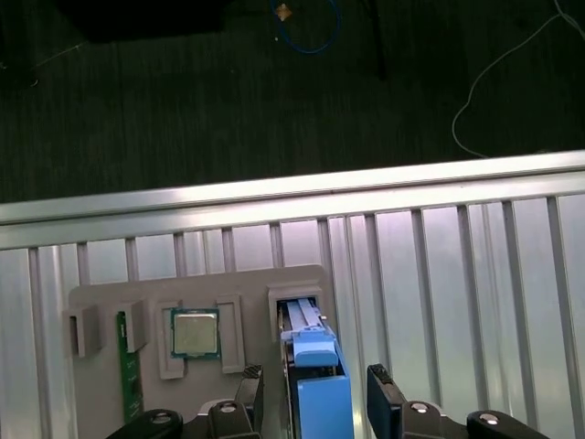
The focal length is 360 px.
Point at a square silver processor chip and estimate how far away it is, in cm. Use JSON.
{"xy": [194, 326], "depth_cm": 27.4}
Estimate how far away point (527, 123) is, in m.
1.163
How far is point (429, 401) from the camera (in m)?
0.293
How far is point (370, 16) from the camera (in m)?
1.140
